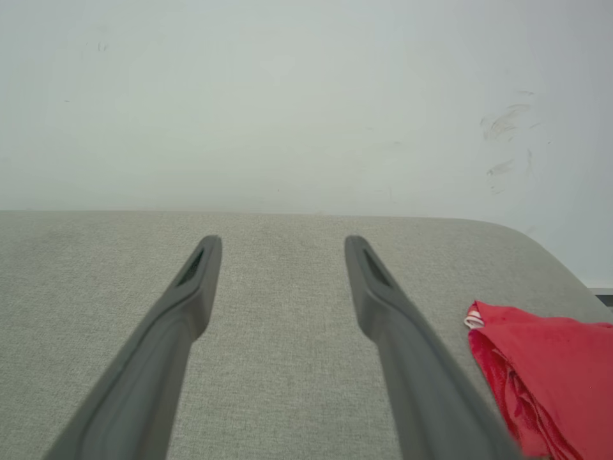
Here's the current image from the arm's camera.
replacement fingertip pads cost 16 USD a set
Is the point at (602, 380) at a shallower depth than the point at (609, 36)? (yes/no)
yes
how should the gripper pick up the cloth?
Pinch a raised fold and lift slowly so it doesn't snag or slip.
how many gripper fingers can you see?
There are two gripper fingers in view.
What depth would a depth sensor at the camera report for the point at (599, 53)? (Unit: centimeters) Leave out the unit.
54
Which of the point at (569, 212) and the garment located at (581, 377) is at the front, depth-wise?
garment located at (581, 377)
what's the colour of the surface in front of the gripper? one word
Grey
Estimate the camera's range to the point at (85, 206). (Unit: centimeters) Leave out the unit.
69
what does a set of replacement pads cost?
16 USD
